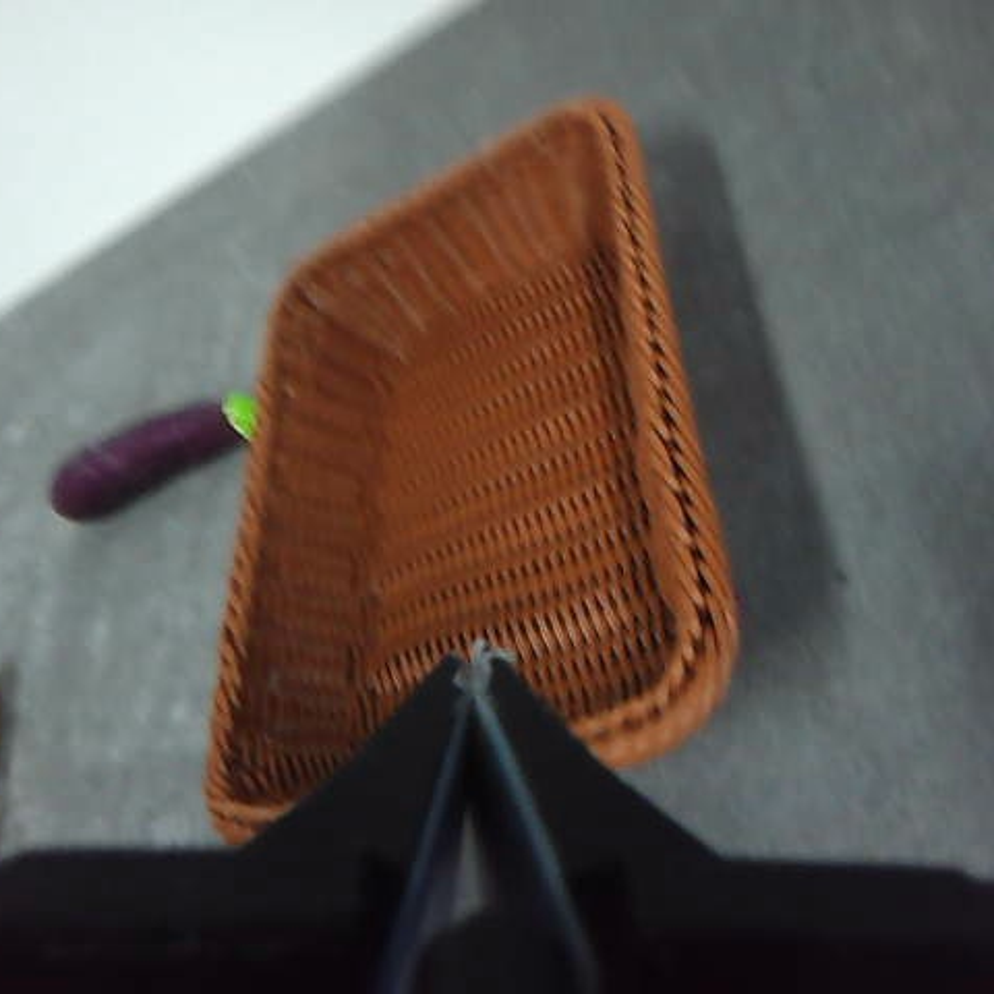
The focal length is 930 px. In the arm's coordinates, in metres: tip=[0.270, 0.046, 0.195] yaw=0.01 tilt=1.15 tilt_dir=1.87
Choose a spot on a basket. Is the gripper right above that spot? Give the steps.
Basket: pixel (477, 466)
Going straight down, the gripper lands at: (840, 956)
Gap right in the image ≈ -0.097 m
Gap up in the image ≈ 0.196 m
Image right, in the arm's axes = (cos(yaw), sin(yaw)) = (cos(0.01), sin(0.01)) = (1.000, 0.010)
Image up, in the arm's axes = (-sin(yaw), cos(yaw)) = (-0.010, 1.000)
Move = gap right · image right + gap up · image up = -0.097 · (1.000, 0.010) + 0.196 · (-0.010, 1.000) = (-0.099, 0.195) m
New position = tip + move = (0.270, 0.046) + (-0.099, 0.195) = (0.171, 0.241) m
Length of the move = √((-0.099)² + 0.195²) = 0.219 m
Lined up (within 0.02 m)? 0.219 ≥ 0.02, so no
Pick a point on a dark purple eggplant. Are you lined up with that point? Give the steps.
Dark purple eggplant: pixel (145, 454)
Going straight down, the gripper lands at: (840, 956)
Gap right in the image ≈ -0.300 m
Gap up in the image ≈ 0.282 m
Image right, in the arm's axes = (cos(yaw), sin(yaw)) = (cos(0.01), sin(0.01)) = (1.000, 0.010)
Image up, in the arm's axes = (-sin(yaw), cos(yaw)) = (-0.010, 1.000)
Move = gap right · image right + gap up · image up = -0.300 · (1.000, 0.010) + 0.282 · (-0.010, 1.000) = (-0.303, 0.279) m
New position = tip + move = (0.270, 0.046) + (-0.303, 0.279) = (-0.033, 0.325) m
Length of the move = √((-0.303)² + 0.279²) = 0.412 m
Lined up (within 0.02 m)? 0.412 ≥ 0.02, so no
